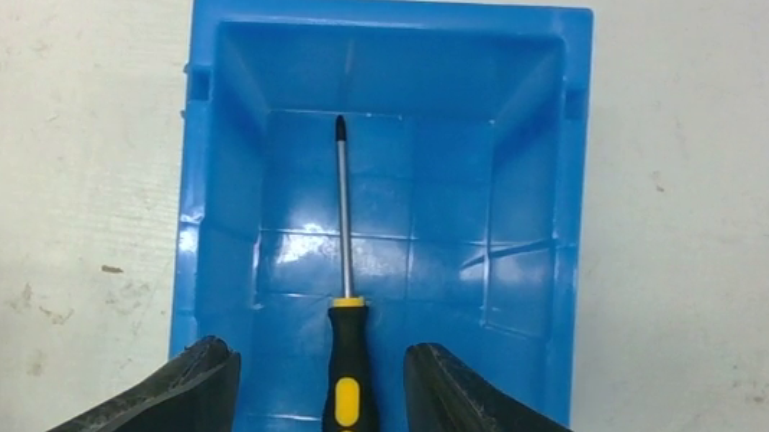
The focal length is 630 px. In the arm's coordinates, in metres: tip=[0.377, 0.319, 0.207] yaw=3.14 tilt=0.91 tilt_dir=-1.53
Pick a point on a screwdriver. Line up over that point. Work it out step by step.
Screwdriver: pixel (349, 310)
Going straight down, the gripper lands at: (342, 321)
Gap right in the picture ≈ 0.003 m
Gap up in the picture ≈ 0.006 m
Picture right, in the arm's axes = (cos(yaw), sin(yaw)) = (cos(3.14), sin(3.14)) = (-1.000, 0.002)
Picture up, in the arm's axes = (-sin(yaw), cos(yaw)) = (-0.002, -1.000)
Move = gap right × picture right + gap up × picture up = 0.003 × (-1.000, 0.002) + 0.006 × (-0.002, -1.000) = (-0.003, -0.006) m
Target = tip + move = (0.377, 0.319) + (-0.003, -0.006) = (0.374, 0.313) m
Distance to move = √((-0.003)² + (-0.006)²) = 0.007 m
Lined up before the move (within 0.02 m)? 0.007 < 0.02, so yes
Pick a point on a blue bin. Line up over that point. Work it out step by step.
Blue bin: pixel (199, 218)
Going straight down, the gripper lands at: (342, 321)
Gap right in the picture ≈ -0.051 m
Gap up in the picture ≈ 0.043 m
Picture right, in the arm's axes = (cos(yaw), sin(yaw)) = (cos(3.14), sin(3.14)) = (-1.000, 0.002)
Picture up, in the arm's axes = (-sin(yaw), cos(yaw)) = (-0.002, -1.000)
Move = gap right × picture right + gap up × picture up = -0.051 × (-1.000, 0.002) + 0.043 × (-0.002, -1.000) = (0.051, -0.043) m
Target = tip + move = (0.377, 0.319) + (0.051, -0.043) = (0.428, 0.276) m
Distance to move = √(0.051² + (-0.043)²) = 0.067 m
Lined up before the move (within 0.02 m)? 0.067 ≥ 0.02, so no
